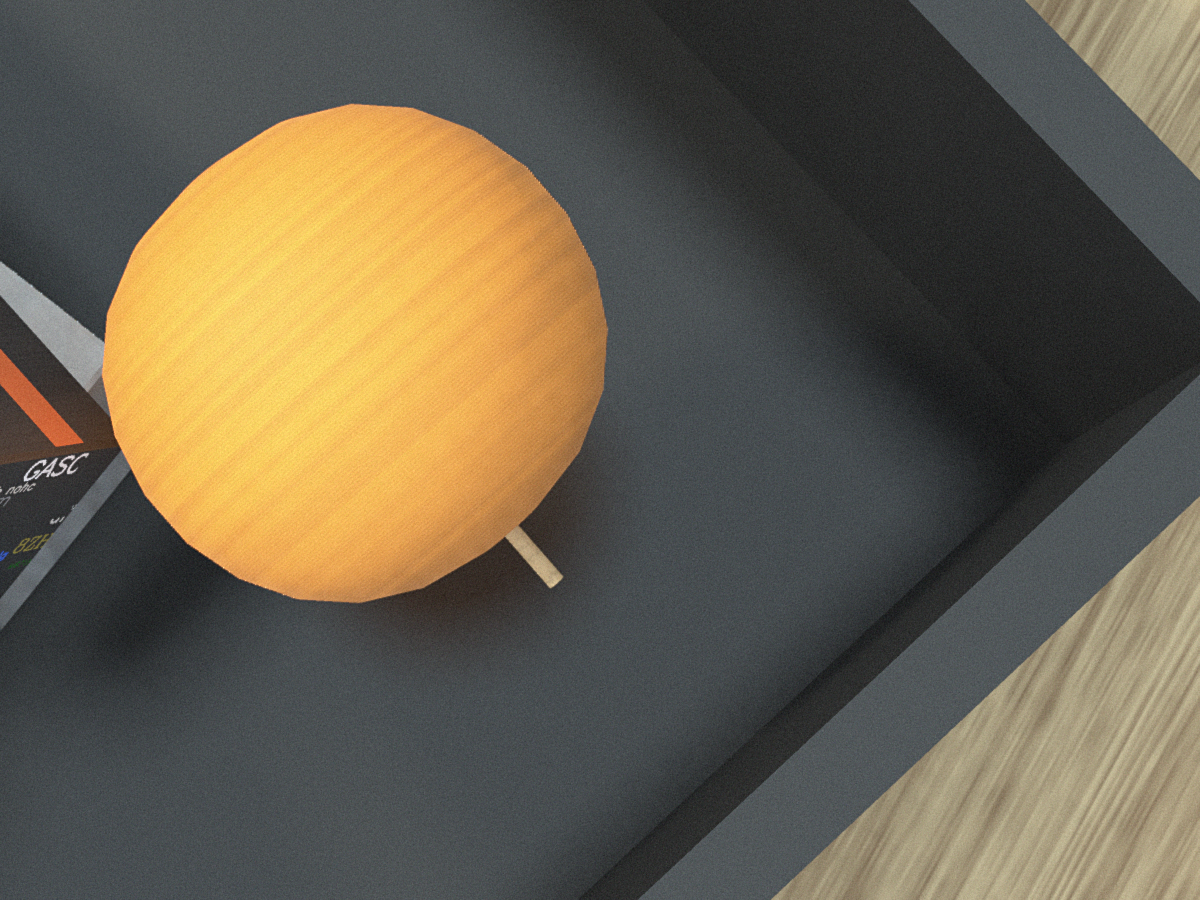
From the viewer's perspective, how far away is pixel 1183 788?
1.394 ft

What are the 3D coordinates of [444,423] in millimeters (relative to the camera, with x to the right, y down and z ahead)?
(-20, -3, 296)

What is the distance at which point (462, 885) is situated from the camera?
420 millimetres

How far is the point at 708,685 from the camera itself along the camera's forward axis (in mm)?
424

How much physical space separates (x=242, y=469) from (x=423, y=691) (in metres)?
0.135

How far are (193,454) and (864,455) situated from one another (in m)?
0.166

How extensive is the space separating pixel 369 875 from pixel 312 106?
0.145 m

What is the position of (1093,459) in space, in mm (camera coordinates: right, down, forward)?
(72, 1, 336)

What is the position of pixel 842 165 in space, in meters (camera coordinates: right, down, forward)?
(0.044, -0.051, 0.412)

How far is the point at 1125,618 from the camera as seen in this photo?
42.9 centimetres

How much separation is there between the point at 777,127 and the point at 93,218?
0.131 meters

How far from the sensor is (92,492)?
1.365 feet

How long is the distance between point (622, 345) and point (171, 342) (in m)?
0.147

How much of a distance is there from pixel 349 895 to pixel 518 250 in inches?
6.42

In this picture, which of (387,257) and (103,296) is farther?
(103,296)

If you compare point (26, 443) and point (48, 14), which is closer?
point (26, 443)

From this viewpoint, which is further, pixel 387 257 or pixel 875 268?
pixel 875 268

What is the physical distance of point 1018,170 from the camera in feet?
1.100

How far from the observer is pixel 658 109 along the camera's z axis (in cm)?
43.8

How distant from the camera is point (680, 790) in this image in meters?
0.422

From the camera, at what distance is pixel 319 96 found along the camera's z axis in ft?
1.437
